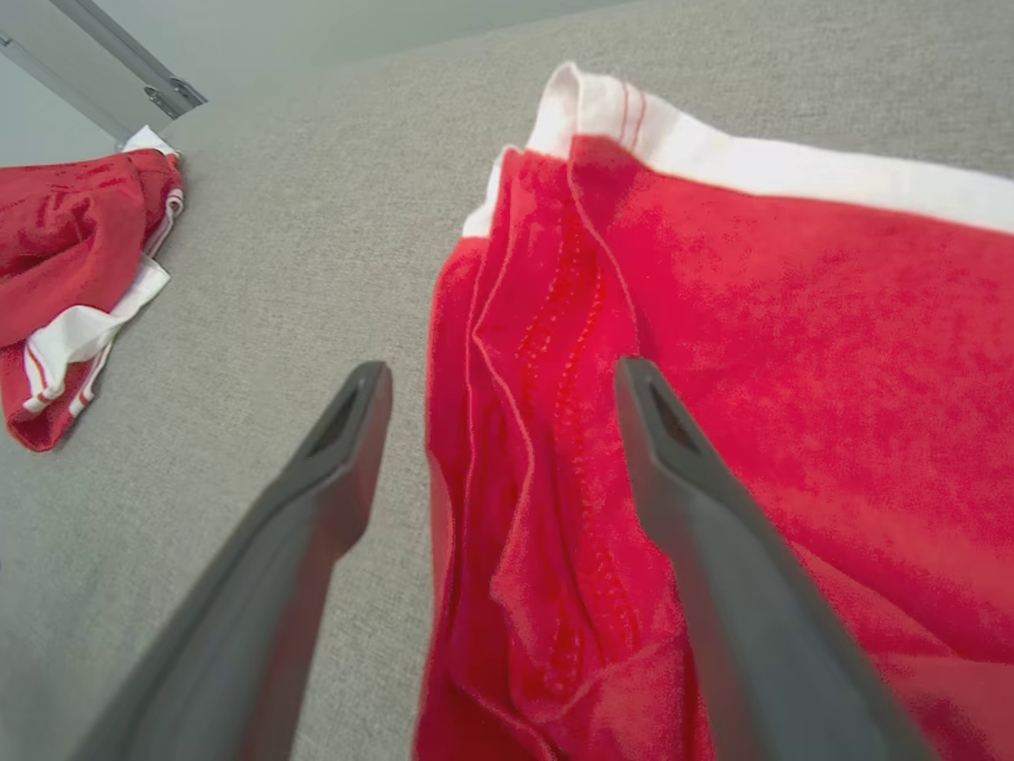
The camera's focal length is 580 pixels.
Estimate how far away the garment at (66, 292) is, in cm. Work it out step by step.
Physical size ≈ 14.4 cm
Opposite edges: (34, 166), (93, 395)
Size in the image = √((93 − 34)² + (395 − 166)²) = 236 px
Depth = focal length × physical size ÷ size in the image = 580 × 14.4 ÷ 236 = 35.4 cm
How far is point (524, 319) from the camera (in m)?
0.19
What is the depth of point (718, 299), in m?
0.18
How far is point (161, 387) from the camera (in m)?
0.31
